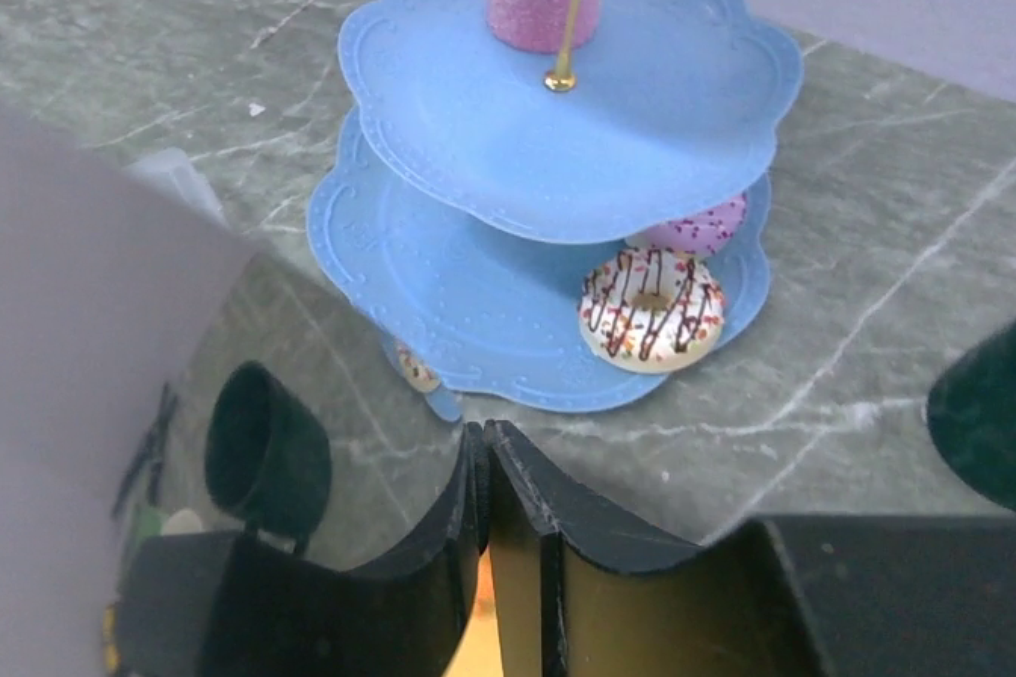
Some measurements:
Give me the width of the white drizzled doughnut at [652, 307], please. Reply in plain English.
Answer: The real width of the white drizzled doughnut at [652, 307] is roughly 7 cm.
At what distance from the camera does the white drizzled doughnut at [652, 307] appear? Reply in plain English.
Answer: In this image, the depth of the white drizzled doughnut at [652, 307] is roughly 32 cm.
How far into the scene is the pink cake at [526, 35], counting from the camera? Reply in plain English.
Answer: Measured from the camera, the pink cake at [526, 35] is 31 cm away.
